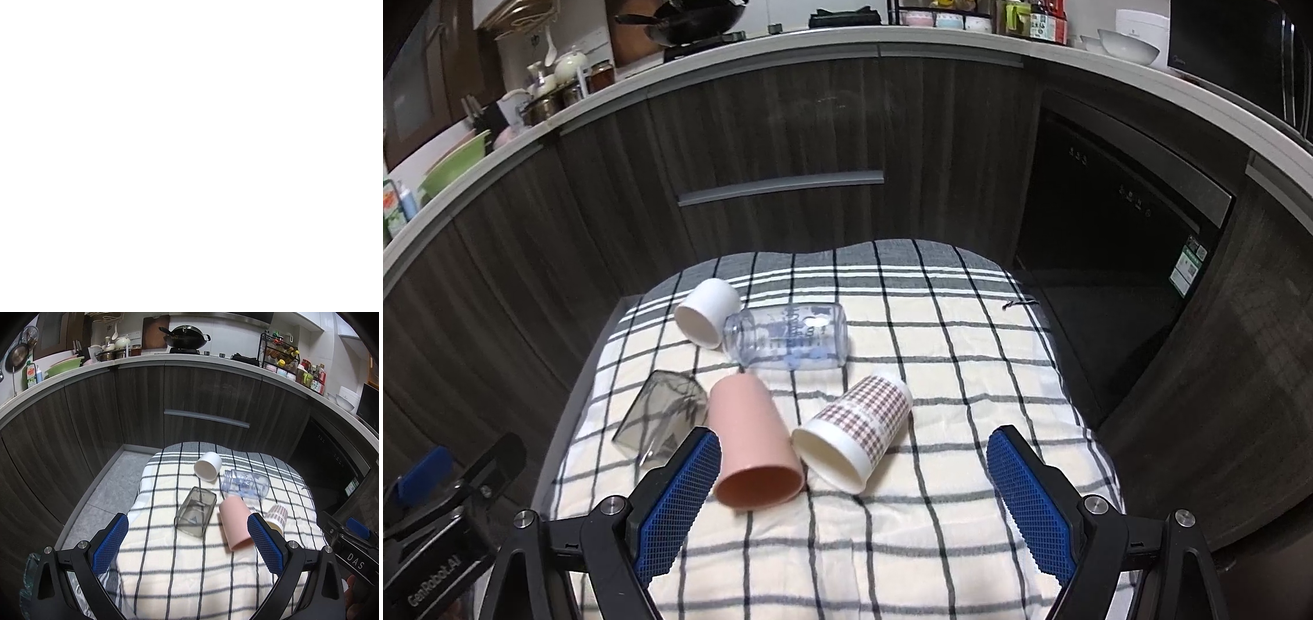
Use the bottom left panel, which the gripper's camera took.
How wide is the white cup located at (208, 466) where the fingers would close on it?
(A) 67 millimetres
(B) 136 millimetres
A
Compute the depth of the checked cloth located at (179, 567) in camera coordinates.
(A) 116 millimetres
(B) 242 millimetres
B
